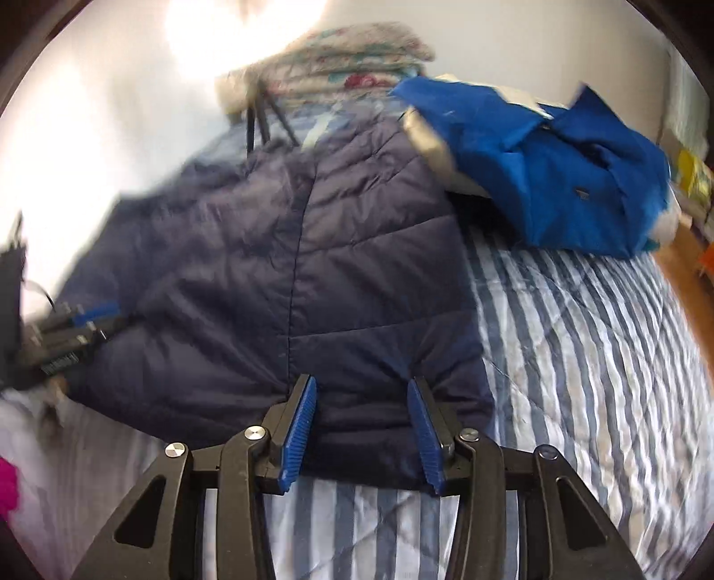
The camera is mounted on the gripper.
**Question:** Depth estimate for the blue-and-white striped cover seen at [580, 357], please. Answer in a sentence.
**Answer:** Looking through the camera, the blue-and-white striped cover seen at [580, 357] is about 14.6 centimetres away.

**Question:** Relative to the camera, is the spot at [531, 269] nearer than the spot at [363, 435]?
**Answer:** no

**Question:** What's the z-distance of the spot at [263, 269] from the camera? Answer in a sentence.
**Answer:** The distance from the camera to the spot at [263, 269] is 17.2 centimetres.

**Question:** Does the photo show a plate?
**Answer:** no

